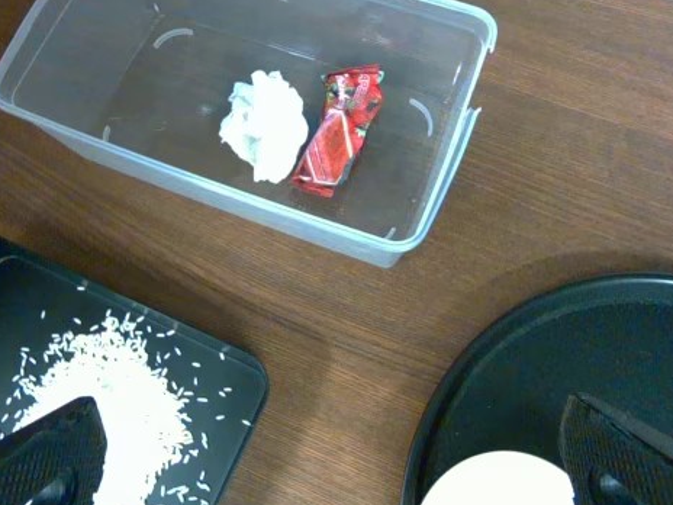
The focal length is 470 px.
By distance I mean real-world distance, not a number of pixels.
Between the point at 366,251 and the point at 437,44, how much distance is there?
0.17m

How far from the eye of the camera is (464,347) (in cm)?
36.1

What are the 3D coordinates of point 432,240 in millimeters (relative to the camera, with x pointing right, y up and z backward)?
(78, 10, -385)

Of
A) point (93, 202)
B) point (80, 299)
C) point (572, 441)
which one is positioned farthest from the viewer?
point (93, 202)

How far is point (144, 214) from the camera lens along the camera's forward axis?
398 millimetres

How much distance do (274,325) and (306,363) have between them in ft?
0.13

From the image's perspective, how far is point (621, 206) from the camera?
388 millimetres

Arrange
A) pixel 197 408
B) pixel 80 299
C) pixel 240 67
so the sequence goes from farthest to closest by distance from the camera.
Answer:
pixel 240 67, pixel 80 299, pixel 197 408

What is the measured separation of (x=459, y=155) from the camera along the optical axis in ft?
0.99

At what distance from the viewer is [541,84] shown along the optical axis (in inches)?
16.65

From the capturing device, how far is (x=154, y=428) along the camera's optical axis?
34.6 cm

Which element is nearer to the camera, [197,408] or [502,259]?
[197,408]

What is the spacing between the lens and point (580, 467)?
0.09 metres

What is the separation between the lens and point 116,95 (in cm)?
42.9

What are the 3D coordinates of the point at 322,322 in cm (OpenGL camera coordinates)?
(-1.1, -5.5, -36.8)

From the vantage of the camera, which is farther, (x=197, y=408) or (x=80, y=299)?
(x=80, y=299)

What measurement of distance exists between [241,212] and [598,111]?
0.32m

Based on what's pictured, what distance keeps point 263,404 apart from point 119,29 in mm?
343

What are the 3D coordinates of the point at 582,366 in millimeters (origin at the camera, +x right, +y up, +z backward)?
(183, -85, -349)

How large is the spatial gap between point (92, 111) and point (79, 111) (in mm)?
16

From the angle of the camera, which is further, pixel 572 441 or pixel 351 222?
pixel 351 222

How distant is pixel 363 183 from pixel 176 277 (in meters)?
0.17

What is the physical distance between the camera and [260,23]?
0.43 m
